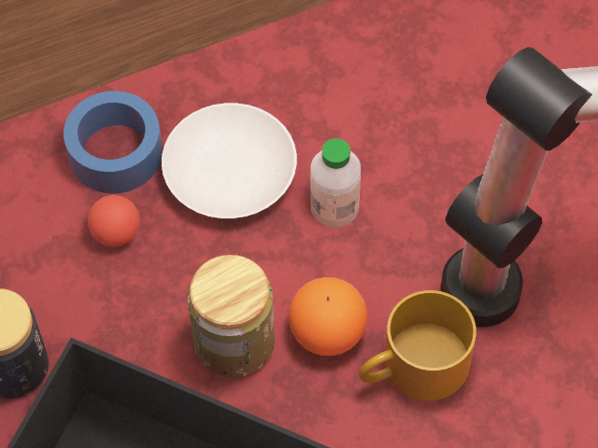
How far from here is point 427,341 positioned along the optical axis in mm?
1799

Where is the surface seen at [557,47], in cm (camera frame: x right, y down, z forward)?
(30.6, -21.0, 199.0)

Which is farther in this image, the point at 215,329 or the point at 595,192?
the point at 595,192

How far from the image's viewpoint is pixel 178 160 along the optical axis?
1.900 meters

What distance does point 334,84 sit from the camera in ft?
6.451

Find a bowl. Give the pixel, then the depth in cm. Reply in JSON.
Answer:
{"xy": [229, 161], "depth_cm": 191.1}

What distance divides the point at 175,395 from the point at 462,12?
0.635m

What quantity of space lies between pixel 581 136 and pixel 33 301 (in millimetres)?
649

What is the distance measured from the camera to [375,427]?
69.10 inches

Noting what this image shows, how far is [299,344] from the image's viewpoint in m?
1.802

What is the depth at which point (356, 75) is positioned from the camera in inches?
77.65

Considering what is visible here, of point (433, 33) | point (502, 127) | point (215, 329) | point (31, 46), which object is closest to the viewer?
point (502, 127)

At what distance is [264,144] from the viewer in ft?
6.285

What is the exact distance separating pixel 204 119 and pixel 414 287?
313mm

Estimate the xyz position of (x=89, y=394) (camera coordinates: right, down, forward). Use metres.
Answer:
(-0.221, 0.180, 1.773)

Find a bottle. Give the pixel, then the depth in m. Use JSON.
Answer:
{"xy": [335, 184], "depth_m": 1.797}

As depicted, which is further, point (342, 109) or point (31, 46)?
point (31, 46)

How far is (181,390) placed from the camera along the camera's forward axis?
1.649 meters

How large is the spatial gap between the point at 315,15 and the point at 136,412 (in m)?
0.549
